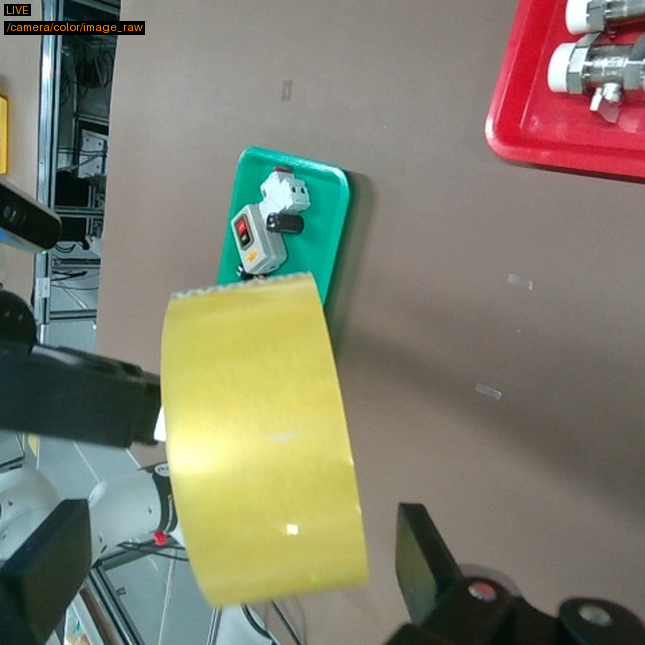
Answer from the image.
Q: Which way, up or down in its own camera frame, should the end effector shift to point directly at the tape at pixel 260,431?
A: Up, in the image.
